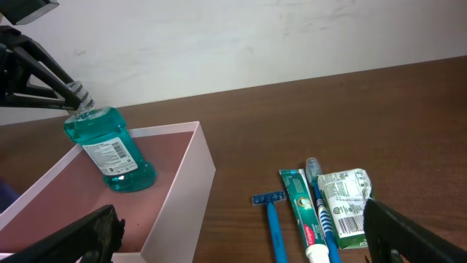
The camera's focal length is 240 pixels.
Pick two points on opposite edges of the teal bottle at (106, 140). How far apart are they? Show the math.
Physical size ≈ 14.4 cm
Edges: (80, 107), (144, 188)
Size in the image = √((144 − 80)² + (188 − 107)²) = 103 px
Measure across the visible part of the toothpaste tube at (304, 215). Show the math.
Physical size ≈ 2.1 cm
Edges: (296, 218), (315, 212)
Size in the image = √((315 − 296)² + (218 − 212)²) = 20 px
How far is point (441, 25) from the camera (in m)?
0.491
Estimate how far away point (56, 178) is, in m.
0.313
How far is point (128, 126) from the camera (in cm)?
58.9
